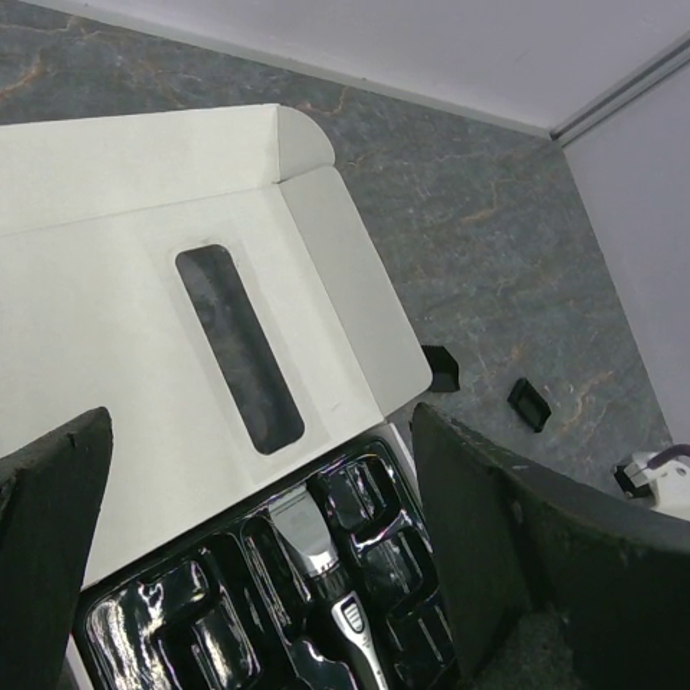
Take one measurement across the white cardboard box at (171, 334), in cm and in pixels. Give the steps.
Physical size ≈ 25.8 cm
Opposite edges: (77, 121), (244, 498)
Size in the image = sqrt((244 - 77)^2 + (498 - 121)^2) = 412 px
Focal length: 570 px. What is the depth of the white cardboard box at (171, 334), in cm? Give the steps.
Depth = focal length * physical size / size in the image = 570 * 25.8 / 412 = 35.7 cm
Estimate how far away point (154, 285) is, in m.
0.374
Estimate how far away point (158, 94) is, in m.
0.515
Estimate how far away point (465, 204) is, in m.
0.689
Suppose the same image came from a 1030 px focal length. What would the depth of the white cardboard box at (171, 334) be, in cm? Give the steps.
Depth = focal length * physical size / size in the image = 1030 * 25.8 / 412 = 64.5 cm
